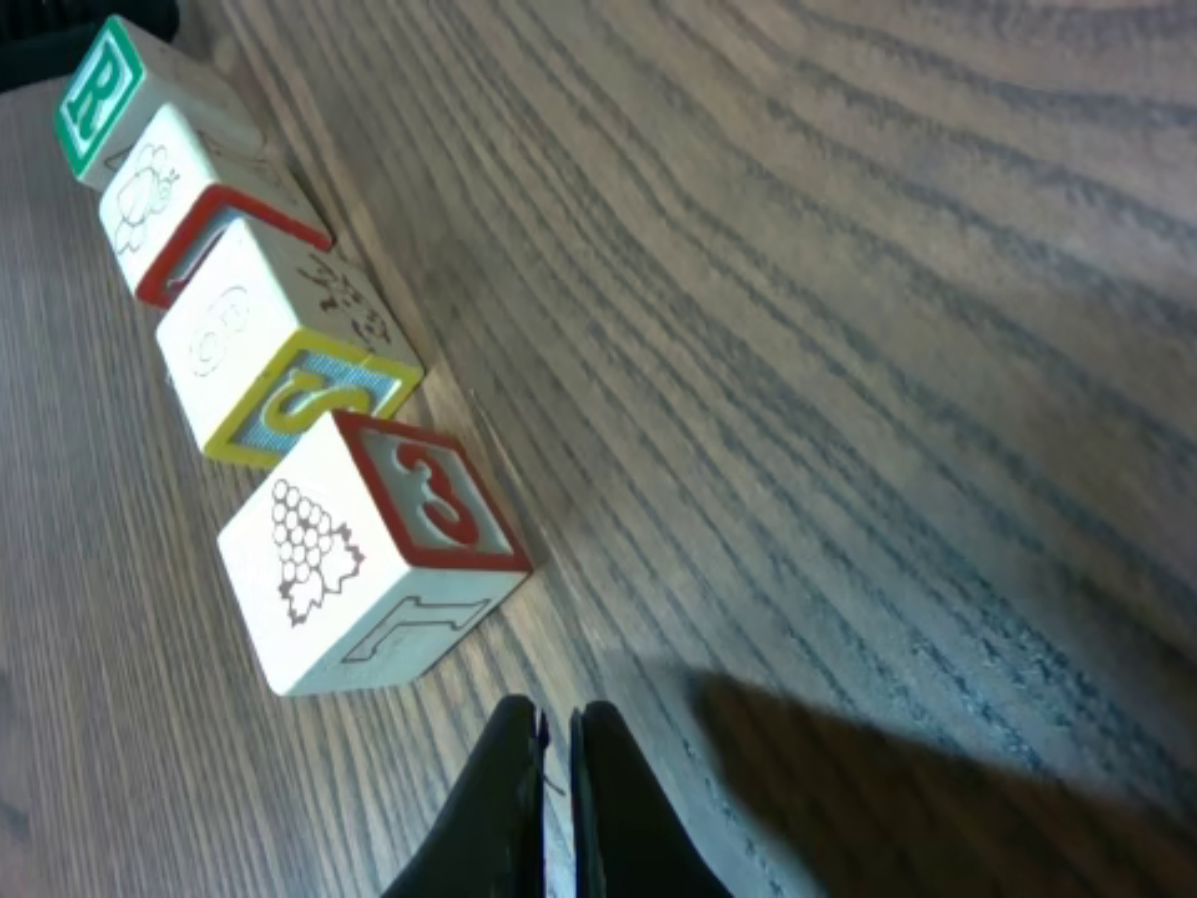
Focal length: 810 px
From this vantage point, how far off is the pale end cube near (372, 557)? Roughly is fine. Depth: 109 mm.
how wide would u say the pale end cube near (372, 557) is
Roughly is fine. 44 mm, roughly.
